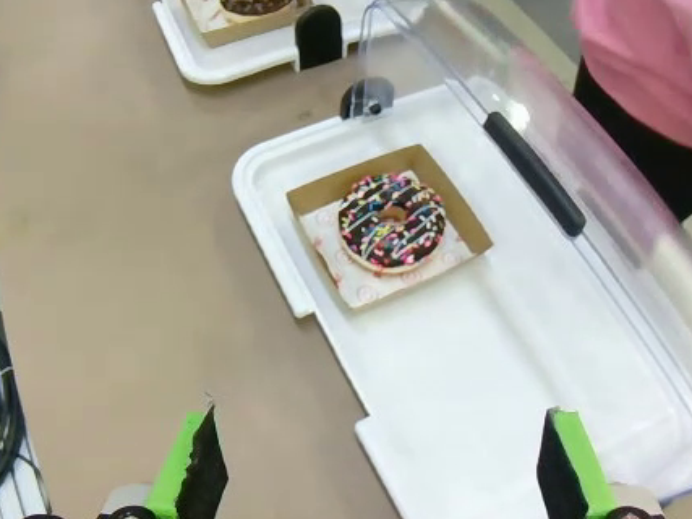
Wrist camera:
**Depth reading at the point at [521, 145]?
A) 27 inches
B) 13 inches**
B)

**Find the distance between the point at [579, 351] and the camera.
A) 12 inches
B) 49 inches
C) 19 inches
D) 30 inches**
C)

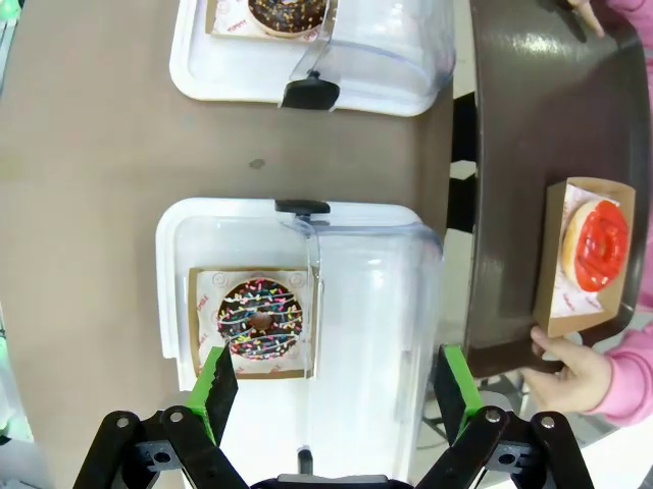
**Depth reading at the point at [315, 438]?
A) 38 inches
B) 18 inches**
B)

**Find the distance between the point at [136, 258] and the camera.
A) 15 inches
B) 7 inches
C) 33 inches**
A)

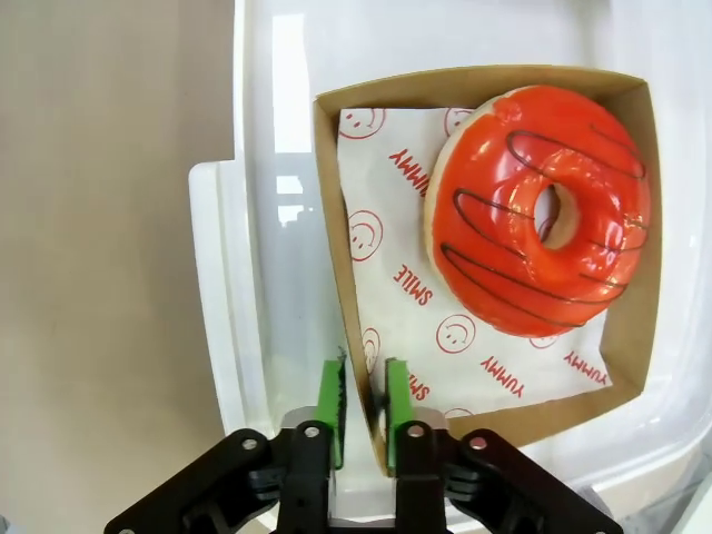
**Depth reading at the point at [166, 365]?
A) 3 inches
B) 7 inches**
B)

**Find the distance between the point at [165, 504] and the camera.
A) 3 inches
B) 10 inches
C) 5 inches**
A)

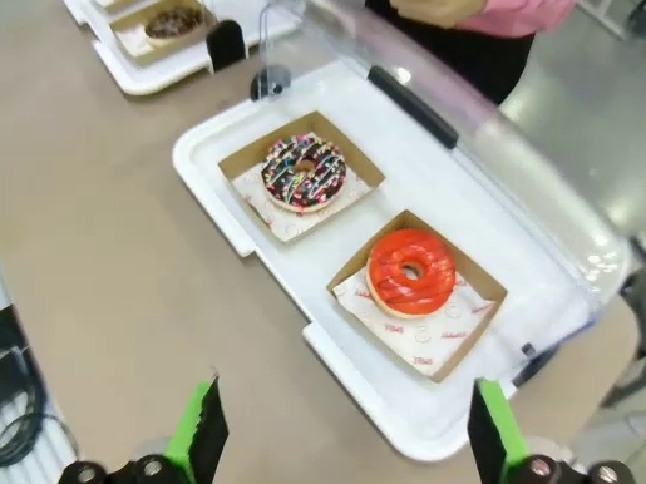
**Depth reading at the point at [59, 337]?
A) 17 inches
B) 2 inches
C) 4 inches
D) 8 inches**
A)

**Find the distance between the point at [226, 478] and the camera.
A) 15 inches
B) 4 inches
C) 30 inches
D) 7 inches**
A)

